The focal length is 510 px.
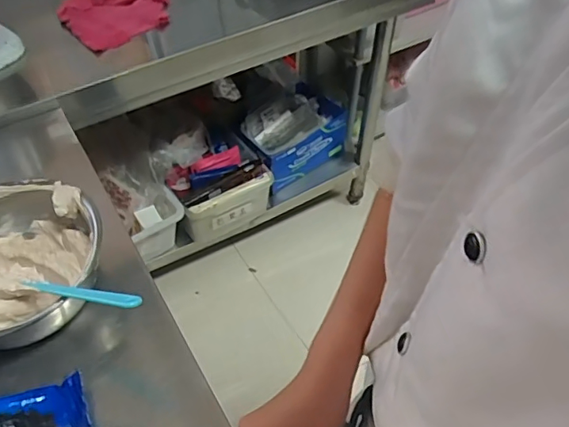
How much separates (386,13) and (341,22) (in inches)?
4.90

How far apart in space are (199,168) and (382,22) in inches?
24.29

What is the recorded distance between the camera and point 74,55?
4.476 feet

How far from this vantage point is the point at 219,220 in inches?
58.67

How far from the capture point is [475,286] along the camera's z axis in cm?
22.6

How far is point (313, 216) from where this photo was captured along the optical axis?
1.856 meters

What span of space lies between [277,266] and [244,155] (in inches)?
16.77

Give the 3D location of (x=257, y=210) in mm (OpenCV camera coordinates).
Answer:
(-88, -7, 1560)

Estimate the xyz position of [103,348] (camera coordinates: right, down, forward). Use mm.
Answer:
(-225, 167, 601)

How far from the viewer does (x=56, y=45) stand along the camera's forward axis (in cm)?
132.2

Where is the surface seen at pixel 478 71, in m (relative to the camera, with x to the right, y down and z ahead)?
(0.081, -0.060, 0.233)

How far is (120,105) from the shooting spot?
3.385 feet

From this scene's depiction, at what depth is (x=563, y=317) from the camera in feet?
0.617

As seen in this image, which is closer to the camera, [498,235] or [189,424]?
[498,235]

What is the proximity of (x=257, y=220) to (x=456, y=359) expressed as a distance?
55.24 inches

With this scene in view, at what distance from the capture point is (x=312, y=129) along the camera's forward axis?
1646 millimetres

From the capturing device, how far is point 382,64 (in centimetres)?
139.6

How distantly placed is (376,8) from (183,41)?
469 mm

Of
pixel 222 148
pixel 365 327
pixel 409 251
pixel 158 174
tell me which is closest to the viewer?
pixel 409 251

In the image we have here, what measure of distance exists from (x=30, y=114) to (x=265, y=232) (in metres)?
0.990

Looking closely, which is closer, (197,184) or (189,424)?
(189,424)

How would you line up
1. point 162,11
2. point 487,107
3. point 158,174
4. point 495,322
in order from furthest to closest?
point 158,174 > point 162,11 > point 487,107 > point 495,322

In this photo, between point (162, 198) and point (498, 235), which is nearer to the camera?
point (498, 235)
